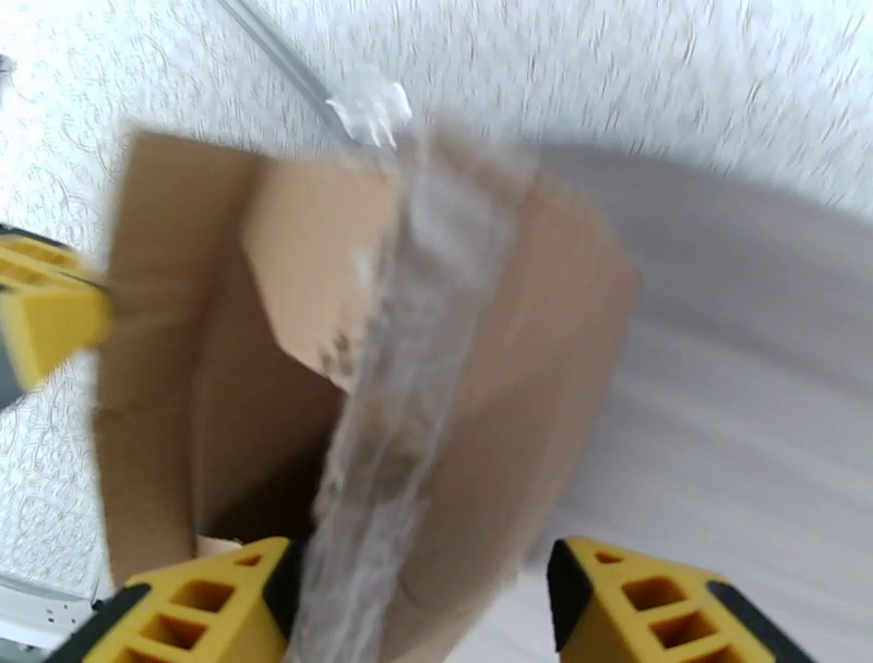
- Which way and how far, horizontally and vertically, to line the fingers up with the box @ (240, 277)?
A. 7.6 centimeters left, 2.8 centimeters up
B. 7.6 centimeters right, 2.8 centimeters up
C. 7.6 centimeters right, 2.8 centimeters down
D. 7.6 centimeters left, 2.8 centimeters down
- A
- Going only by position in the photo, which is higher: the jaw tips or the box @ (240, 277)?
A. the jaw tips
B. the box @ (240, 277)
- B
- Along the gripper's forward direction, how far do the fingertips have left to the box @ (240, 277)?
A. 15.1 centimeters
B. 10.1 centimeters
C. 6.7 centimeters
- B
